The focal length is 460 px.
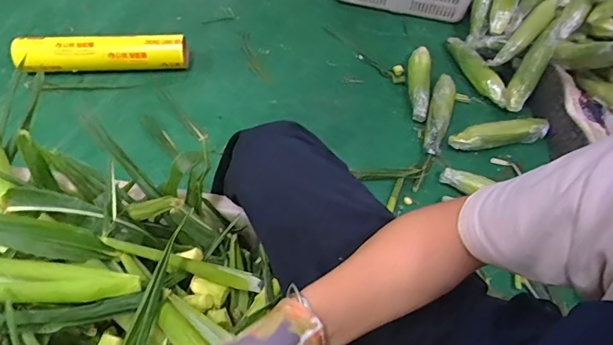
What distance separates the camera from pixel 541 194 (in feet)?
1.036

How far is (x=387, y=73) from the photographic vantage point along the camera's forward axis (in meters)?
1.289

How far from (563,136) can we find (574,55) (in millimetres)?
211

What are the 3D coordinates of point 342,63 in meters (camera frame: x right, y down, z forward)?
(0.102, -0.308, 1.295)

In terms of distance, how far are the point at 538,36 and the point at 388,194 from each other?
62.3 cm

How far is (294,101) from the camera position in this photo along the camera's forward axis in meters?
1.233

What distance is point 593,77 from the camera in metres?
1.149

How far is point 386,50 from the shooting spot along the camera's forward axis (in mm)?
1363

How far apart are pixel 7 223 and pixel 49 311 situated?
103 millimetres

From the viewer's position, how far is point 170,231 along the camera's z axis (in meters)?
0.611

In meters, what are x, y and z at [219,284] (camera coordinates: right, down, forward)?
(-0.104, 0.134, 0.546)

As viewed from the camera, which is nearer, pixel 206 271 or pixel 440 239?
pixel 440 239

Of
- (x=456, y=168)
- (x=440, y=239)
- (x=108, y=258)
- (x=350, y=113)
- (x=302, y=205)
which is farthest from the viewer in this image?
(x=350, y=113)

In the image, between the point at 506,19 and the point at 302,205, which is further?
the point at 506,19

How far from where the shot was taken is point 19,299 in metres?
0.455

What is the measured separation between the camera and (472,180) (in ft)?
3.409

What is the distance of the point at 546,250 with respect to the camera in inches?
12.04

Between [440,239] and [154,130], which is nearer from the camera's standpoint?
[440,239]

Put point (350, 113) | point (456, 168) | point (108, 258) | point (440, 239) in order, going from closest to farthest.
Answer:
1. point (440, 239)
2. point (108, 258)
3. point (456, 168)
4. point (350, 113)

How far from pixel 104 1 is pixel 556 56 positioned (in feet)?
4.308

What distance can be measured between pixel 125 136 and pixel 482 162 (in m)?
0.866

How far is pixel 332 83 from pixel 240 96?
25.5 centimetres

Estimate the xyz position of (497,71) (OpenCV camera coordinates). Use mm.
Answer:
(513, -272, 1227)
